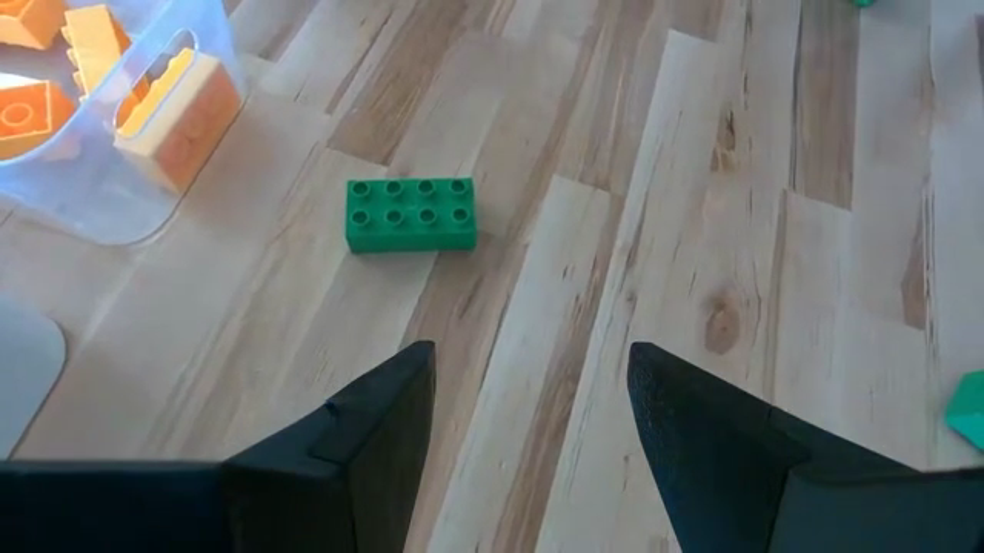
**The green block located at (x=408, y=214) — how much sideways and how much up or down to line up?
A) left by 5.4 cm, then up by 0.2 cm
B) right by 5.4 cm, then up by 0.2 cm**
A)

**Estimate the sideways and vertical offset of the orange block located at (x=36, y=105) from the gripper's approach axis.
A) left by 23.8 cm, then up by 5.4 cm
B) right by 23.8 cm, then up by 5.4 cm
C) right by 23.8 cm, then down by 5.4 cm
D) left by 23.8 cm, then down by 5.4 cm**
A)

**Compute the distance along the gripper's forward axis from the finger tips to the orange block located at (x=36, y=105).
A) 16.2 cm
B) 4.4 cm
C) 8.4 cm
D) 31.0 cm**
A)

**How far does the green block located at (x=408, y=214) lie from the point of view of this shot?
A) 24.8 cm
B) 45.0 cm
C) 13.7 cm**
A)

